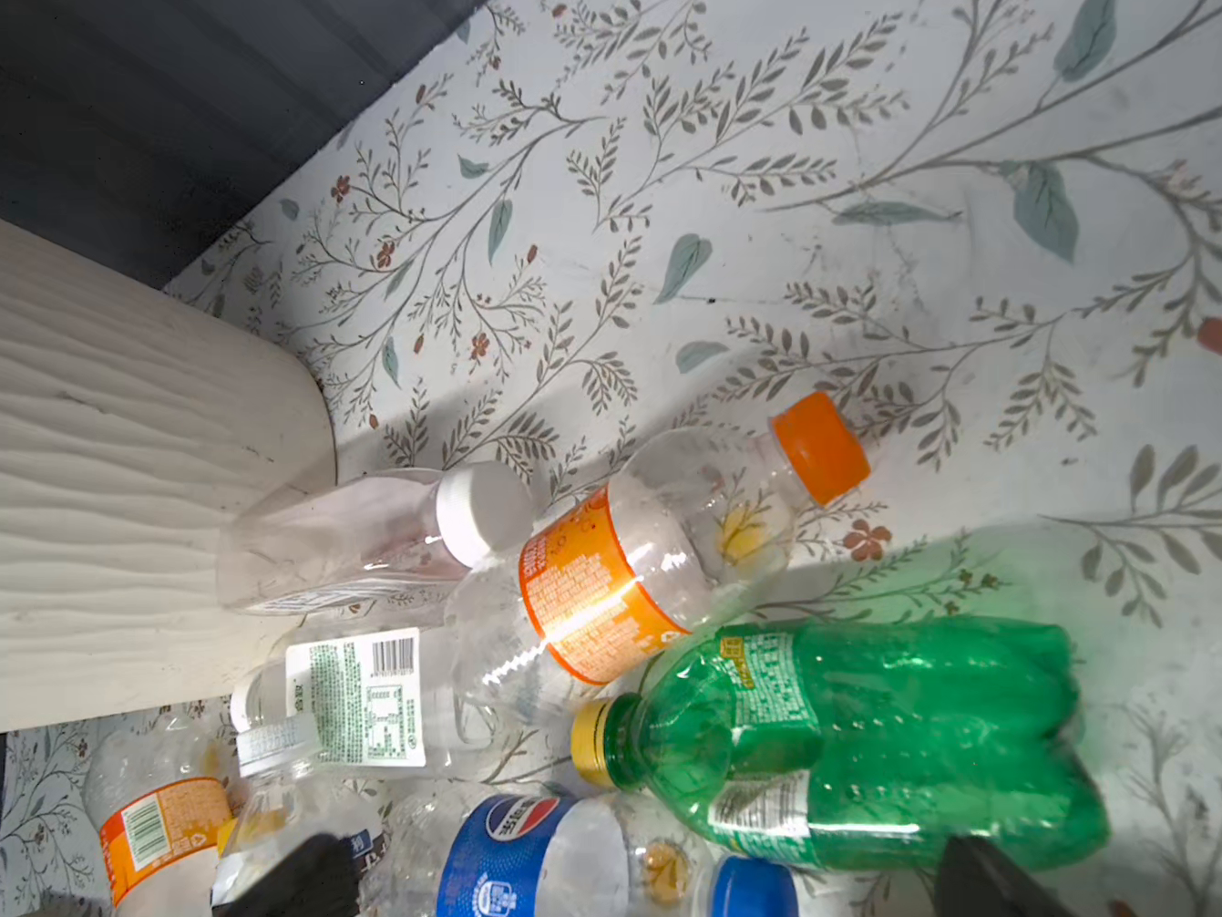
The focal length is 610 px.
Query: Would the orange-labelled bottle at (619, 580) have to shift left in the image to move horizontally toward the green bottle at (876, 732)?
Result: no
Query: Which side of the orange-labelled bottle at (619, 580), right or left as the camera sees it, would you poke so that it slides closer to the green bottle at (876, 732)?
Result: left
